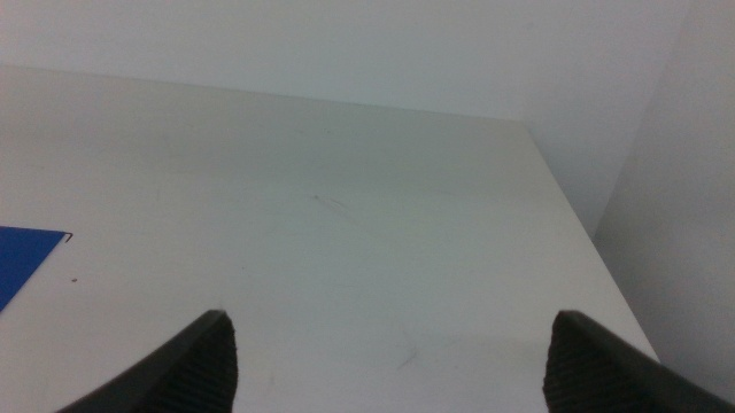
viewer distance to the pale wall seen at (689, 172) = 22.1 in
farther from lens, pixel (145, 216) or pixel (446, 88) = Pixel (446, 88)
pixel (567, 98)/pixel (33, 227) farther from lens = Pixel (567, 98)
